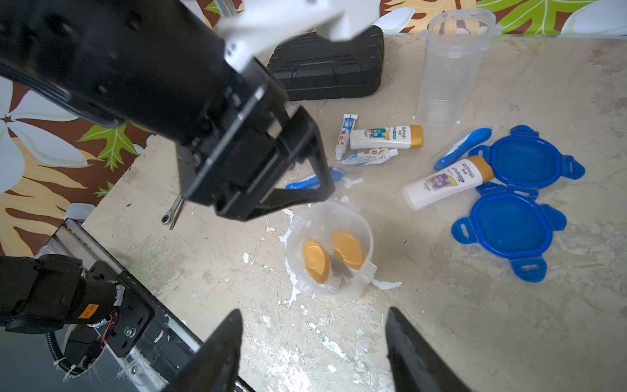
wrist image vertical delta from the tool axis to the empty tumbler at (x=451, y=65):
Up: 101mm.
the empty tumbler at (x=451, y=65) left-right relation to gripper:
Right.
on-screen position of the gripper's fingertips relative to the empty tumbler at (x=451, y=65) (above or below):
Below.
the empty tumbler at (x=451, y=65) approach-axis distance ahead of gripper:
263mm.
